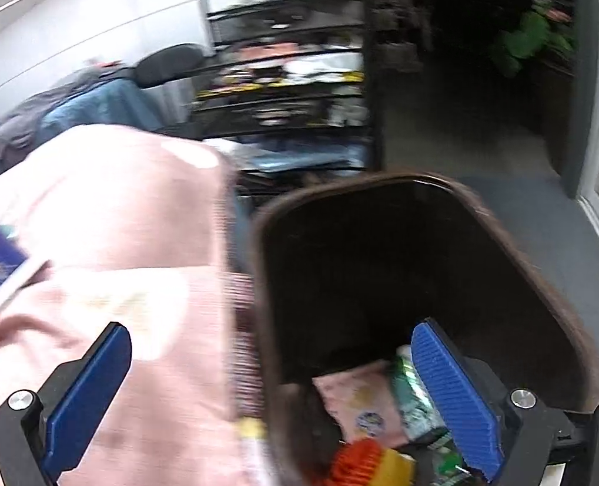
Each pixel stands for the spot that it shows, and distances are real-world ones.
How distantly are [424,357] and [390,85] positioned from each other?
9.828ft

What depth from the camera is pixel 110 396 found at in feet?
0.286

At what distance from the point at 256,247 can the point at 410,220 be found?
0.566 ft

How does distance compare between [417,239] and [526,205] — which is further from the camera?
[526,205]

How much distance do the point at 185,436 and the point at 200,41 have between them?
4.417ft

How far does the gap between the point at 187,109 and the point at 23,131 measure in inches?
25.36

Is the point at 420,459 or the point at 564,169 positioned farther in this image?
the point at 564,169

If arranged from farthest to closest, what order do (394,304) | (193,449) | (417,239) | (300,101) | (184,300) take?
1. (300,101)
2. (394,304)
3. (417,239)
4. (184,300)
5. (193,449)

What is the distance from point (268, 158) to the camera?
2.415 feet

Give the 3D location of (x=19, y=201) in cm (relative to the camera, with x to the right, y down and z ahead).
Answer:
(-30.9, -4.3, 31.2)

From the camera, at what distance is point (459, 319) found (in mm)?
354

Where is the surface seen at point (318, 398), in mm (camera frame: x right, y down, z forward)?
(30, 218, 474)

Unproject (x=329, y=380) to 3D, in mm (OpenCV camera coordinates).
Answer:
(44, 195, 486)

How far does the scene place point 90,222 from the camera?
0.816 ft

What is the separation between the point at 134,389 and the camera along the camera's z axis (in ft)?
0.491

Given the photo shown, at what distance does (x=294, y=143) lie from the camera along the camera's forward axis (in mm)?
802

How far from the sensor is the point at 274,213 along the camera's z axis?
13.00 inches

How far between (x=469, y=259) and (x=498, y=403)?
26.6 cm

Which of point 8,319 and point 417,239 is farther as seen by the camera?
point 417,239

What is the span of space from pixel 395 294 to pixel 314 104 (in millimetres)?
377

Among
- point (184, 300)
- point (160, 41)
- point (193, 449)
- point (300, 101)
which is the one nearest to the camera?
point (193, 449)

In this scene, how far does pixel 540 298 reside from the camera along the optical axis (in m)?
0.215

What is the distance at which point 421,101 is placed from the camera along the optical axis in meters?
2.326
